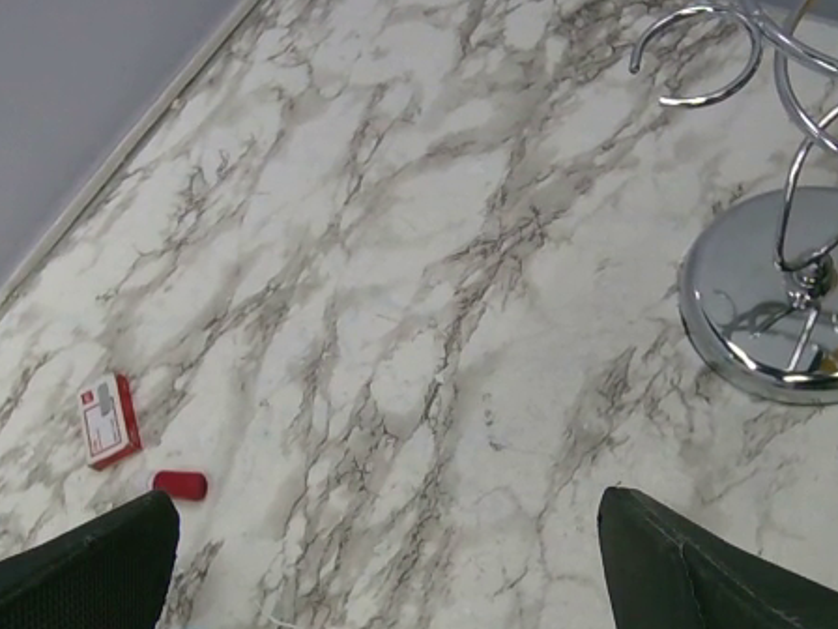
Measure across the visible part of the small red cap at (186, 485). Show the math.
Real size ≈ 4.0 cm
Opposite edges: (152, 483), (206, 487)
Size in pixels = √((206 - 152)² + (487 - 483)²) = 54 px
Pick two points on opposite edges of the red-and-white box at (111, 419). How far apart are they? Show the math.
Real size ≈ 4.0 cm
Opposite edges: (83, 425), (133, 415)
Size in pixels = √((133 - 83)² + (425 - 415)²) = 51 px
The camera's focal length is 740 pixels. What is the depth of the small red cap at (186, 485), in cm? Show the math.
Distance = focal length × real size / size in pixels = 740 × 4.0 / 54 = 54.8 cm
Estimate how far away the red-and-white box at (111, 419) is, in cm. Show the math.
Distance = focal length × real size / size in pixels = 740 × 4.0 / 51 = 58.0 cm
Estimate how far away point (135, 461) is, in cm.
55.1
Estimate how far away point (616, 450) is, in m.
0.456
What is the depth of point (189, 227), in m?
0.627
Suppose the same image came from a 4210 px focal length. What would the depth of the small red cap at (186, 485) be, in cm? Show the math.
Distance = focal length × real size / size in pixels = 4210 × 4.0 / 54 = 311.9 cm
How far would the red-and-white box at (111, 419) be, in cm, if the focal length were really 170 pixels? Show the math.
Distance = focal length × real size / size in pixels = 170 × 4.0 / 51 = 13.3 cm
